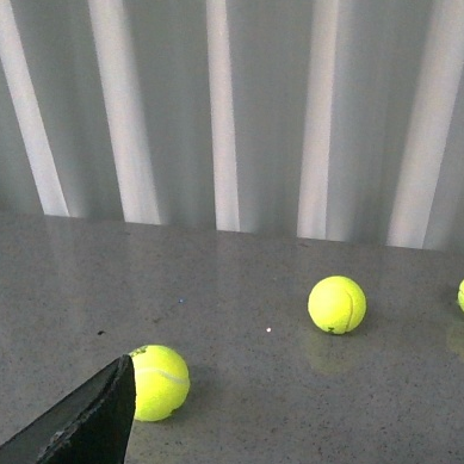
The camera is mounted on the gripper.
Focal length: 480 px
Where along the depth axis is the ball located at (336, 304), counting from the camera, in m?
0.527 m.
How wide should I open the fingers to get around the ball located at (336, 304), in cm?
6.5 cm.
